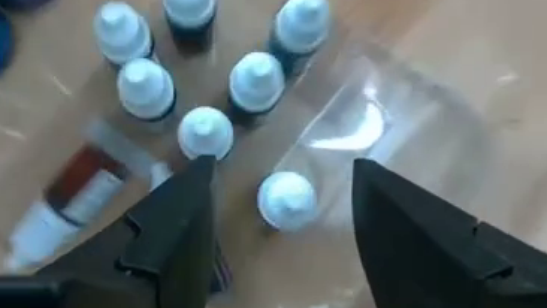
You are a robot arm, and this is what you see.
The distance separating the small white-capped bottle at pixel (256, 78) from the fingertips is 1.8 in.
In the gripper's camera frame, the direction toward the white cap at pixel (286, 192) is down.
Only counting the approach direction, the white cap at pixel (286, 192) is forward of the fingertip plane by 1.0 in.
